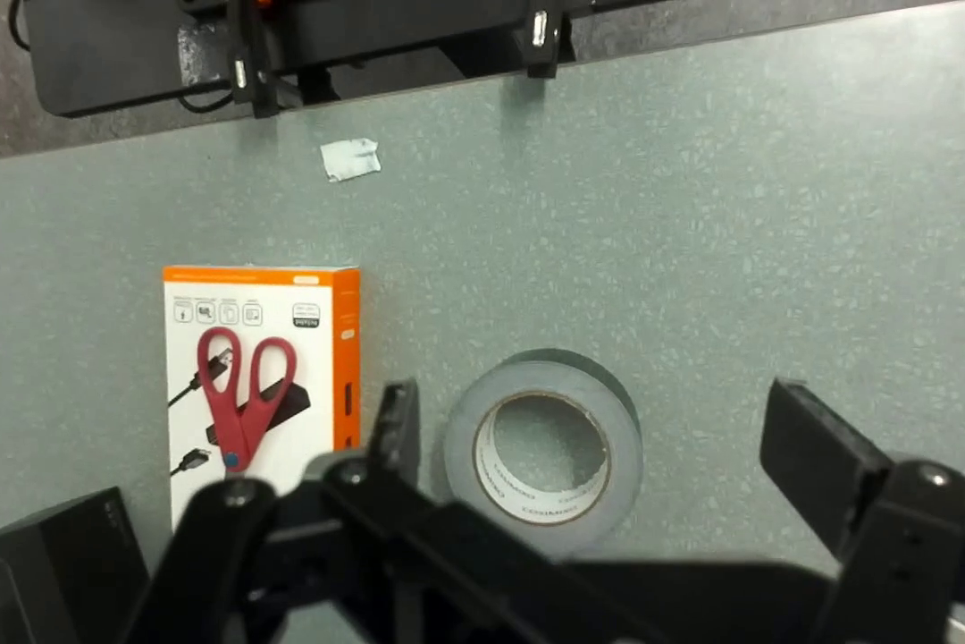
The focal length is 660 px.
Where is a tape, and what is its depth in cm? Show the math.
Position in the image: (560, 520)
Edges: (467, 391), (634, 499)
Apparent span = sqrt((634 - 467)^2 + (499 - 391)^2) = 199 px
True span: about 11.4 cm
Depth = focal length * true span / apparent span = 660 * 11.4 / 199 = 37.8 cm
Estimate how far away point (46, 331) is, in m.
0.533
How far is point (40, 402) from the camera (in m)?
0.544
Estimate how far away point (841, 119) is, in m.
0.371
